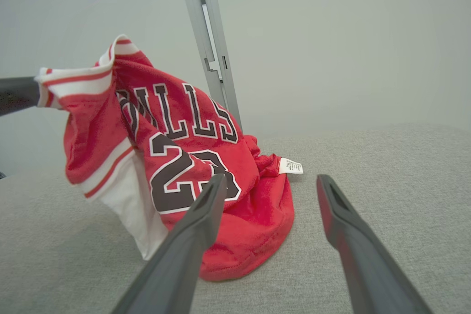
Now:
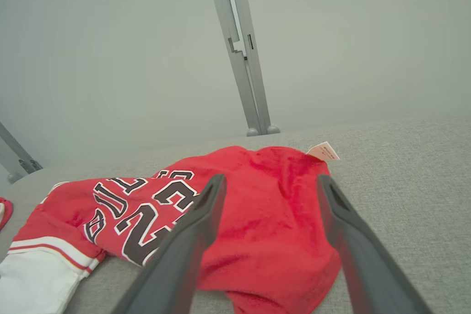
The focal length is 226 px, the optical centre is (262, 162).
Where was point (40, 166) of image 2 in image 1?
[3, 175]
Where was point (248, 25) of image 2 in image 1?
[223, 48]
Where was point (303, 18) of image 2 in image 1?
[271, 44]
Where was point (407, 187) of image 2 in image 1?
[347, 176]
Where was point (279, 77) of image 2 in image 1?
[251, 94]
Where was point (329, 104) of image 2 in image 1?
[296, 120]
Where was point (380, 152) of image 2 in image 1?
[330, 152]
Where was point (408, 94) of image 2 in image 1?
[364, 112]
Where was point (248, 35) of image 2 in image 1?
[223, 56]
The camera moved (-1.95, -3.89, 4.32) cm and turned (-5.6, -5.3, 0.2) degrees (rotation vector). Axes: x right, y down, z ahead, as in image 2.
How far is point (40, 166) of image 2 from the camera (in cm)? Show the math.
In image 1: (3, 175)
Lens distortion: too large to triangulate
Depth ~ 94.1 cm
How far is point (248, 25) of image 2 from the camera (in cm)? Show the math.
In image 1: (223, 48)
Lens distortion: small
Without the rotation = (223, 48) rotated by (5.6, 5.3, -0.2) degrees = (242, 20)
Shift in x = 242 - 248 = -6 px, too small to triangulate
Depth ~ 55.3 cm
